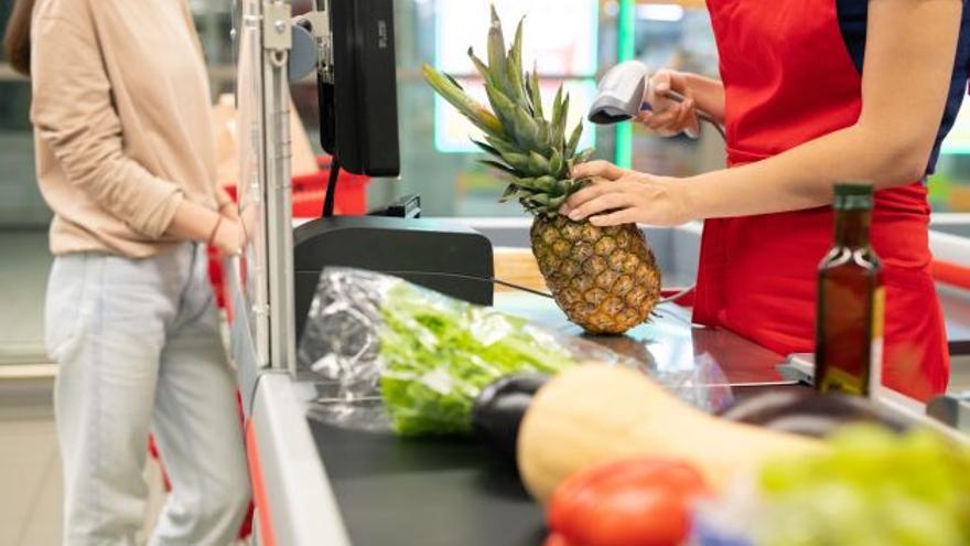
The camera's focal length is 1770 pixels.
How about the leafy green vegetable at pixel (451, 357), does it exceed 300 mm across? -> no
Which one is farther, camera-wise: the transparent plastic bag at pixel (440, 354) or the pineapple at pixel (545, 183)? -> I'd go with the pineapple.
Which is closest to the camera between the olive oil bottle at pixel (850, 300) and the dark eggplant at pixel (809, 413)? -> Going with the dark eggplant.
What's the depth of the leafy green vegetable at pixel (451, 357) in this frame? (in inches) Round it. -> About 58 in.
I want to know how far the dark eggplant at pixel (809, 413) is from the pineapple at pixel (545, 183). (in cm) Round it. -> Roughly 80 cm in a straight line.
